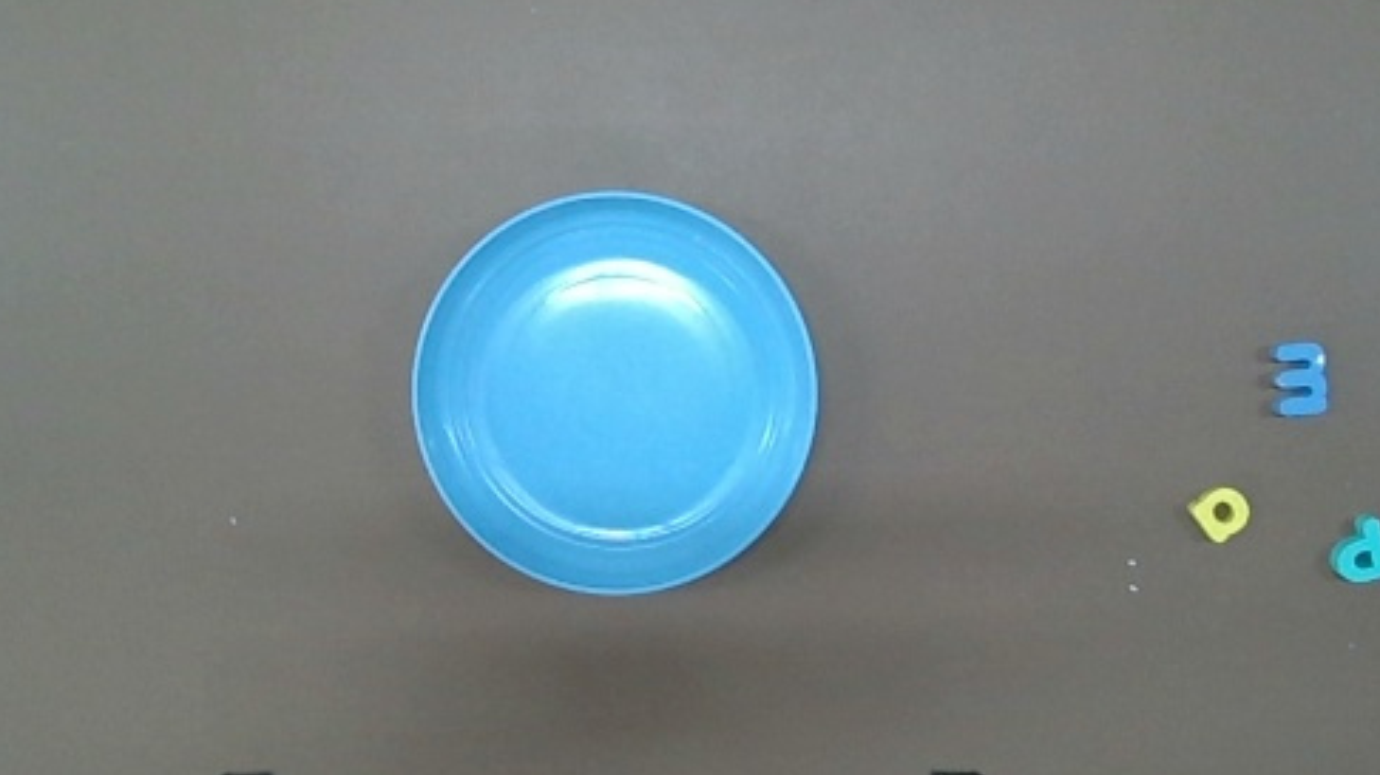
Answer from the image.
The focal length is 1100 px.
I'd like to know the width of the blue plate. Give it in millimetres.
approximately 197 millimeters

